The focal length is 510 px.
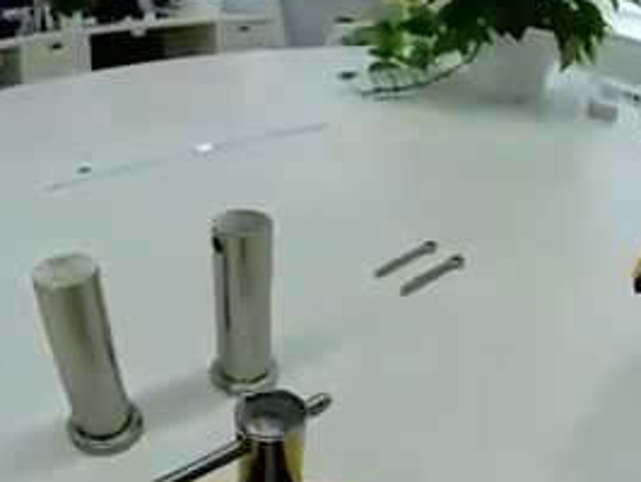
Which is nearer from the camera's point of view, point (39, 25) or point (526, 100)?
point (526, 100)

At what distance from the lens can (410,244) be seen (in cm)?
29.5

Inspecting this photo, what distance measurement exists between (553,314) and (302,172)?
22.3 centimetres

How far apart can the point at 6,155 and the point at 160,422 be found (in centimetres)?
38.7

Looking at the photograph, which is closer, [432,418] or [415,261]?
[432,418]

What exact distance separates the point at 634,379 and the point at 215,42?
3.181m

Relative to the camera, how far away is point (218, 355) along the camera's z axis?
18.0 centimetres

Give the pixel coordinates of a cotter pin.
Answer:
(210, 459)

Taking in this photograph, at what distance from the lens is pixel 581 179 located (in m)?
0.447

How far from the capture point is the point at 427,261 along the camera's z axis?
27.9 cm

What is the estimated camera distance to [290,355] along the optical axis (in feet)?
0.657

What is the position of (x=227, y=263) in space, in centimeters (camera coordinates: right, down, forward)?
(-2.9, 0.7, 15.6)

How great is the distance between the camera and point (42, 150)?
432 mm

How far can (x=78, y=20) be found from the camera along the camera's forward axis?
280.9 cm

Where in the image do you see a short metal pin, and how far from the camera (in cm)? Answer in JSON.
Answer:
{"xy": [273, 461], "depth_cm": 9.3}

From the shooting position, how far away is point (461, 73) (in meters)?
0.766

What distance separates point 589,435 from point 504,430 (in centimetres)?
3.7

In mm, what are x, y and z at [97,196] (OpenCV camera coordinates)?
(-155, -33, 332)

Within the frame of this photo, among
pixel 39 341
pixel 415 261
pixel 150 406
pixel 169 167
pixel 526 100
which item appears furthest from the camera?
pixel 526 100
